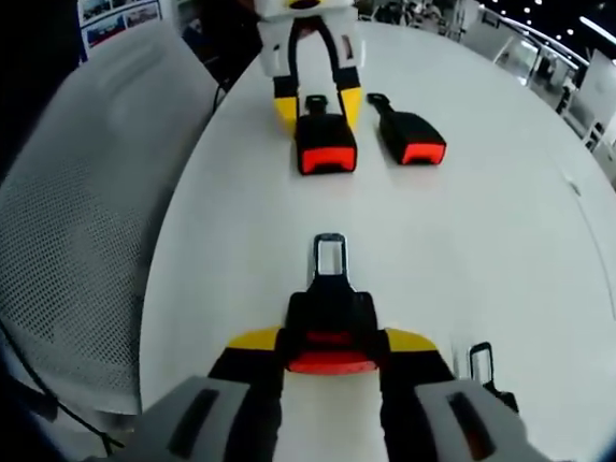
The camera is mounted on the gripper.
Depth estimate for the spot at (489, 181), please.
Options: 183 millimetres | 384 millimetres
183 millimetres
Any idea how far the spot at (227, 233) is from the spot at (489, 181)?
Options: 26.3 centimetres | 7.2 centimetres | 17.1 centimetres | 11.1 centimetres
26.3 centimetres
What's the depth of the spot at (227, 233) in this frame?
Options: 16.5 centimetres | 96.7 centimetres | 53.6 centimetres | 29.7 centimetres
16.5 centimetres
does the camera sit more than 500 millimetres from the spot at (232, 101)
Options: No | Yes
No
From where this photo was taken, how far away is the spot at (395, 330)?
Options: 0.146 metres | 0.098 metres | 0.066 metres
0.098 metres
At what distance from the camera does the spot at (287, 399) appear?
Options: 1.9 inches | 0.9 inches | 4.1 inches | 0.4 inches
4.1 inches
